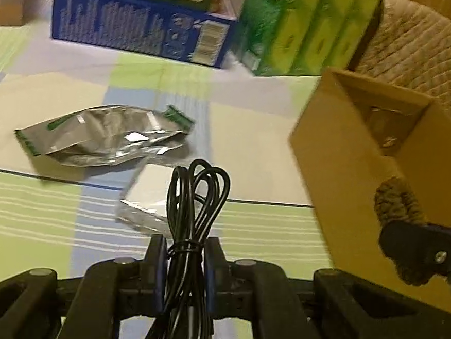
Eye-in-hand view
[INFO] grip width for the silver foil bag: 0.063 m.
[INFO] farther one between the silver foil bag and the blue box: The blue box.
